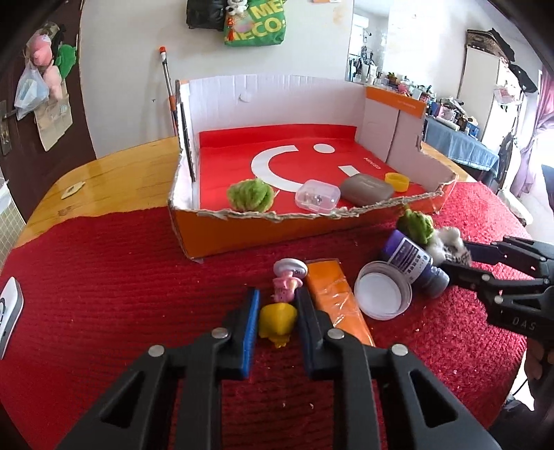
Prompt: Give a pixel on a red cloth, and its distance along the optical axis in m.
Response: (104, 277), 0.121 metres

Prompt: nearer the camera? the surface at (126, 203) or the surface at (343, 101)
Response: The surface at (126, 203)

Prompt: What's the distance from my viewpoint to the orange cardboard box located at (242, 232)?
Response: Approximately 0.125 metres

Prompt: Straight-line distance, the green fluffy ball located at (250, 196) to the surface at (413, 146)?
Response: Approximately 0.226 metres

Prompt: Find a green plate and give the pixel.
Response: Not visible

